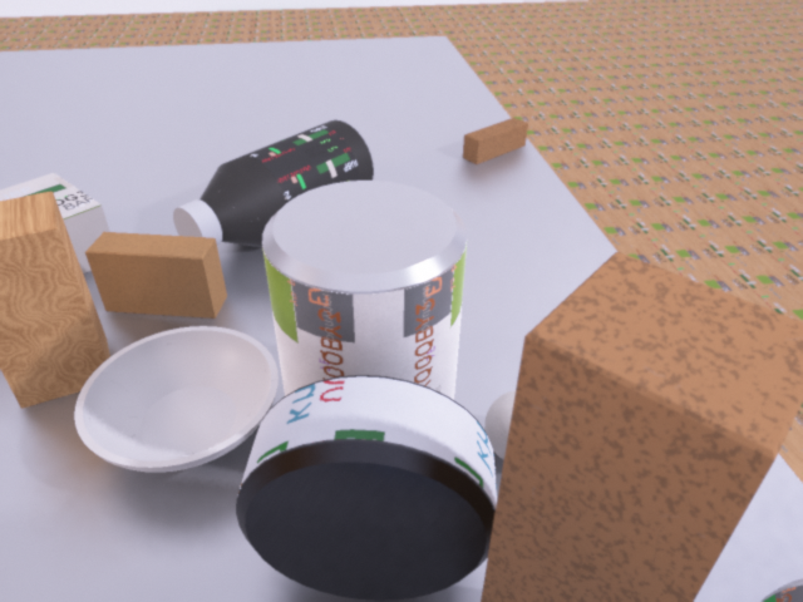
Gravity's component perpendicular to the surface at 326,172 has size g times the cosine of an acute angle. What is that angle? 64°.
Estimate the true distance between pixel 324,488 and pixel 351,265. 2.7 in.
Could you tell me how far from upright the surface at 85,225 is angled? 0°.
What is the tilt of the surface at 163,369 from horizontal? 42°.
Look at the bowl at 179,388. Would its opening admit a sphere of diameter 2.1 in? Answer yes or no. Yes.
